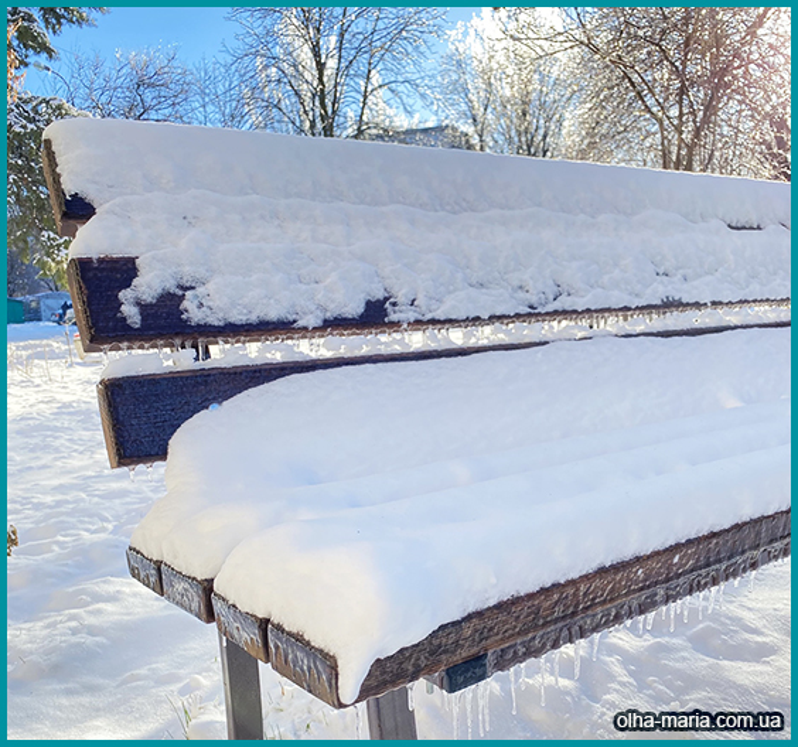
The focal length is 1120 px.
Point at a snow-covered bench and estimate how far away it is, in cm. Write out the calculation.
Position in the image: (436, 426)
Endpoints: (85, 341), (787, 449)
Apparent size = sqrt((787 - 85)**2 + (449 - 341)**2) = 710 px
Actual size ~ 90.1 cm
Distance = focal length * actual size / apparent size = 1120 * 90.1 / 710 = 142.1 cm
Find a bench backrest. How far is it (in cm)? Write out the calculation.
Position in the image: (389, 200)
Endpoints: (72, 262), (785, 234)
Apparent size = sqrt((785 - 72)**2 + (262 - 234)**2) = 714 px
Actual size ~ 96.3 cm
Distance = focal length * actual size / apparent size = 1120 * 96.3 / 714 = 151.1 cm
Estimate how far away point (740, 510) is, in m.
1.260
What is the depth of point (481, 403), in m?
1.554
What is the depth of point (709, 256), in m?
1.843
